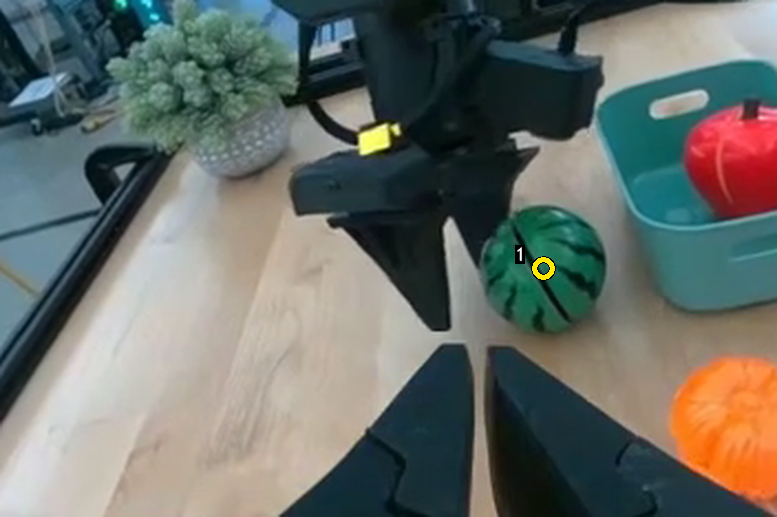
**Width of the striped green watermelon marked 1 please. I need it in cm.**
~6.1 centimeters

